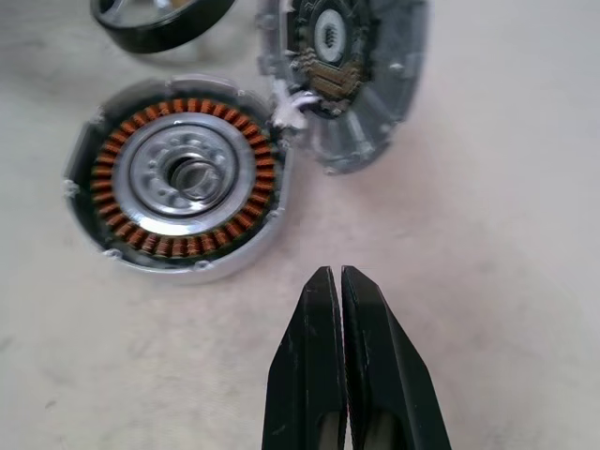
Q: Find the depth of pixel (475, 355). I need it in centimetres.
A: 16.0 centimetres
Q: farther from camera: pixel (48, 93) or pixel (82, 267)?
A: pixel (48, 93)
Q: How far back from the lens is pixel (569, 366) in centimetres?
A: 16.1 centimetres
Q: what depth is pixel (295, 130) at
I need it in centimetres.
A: 15.1 centimetres
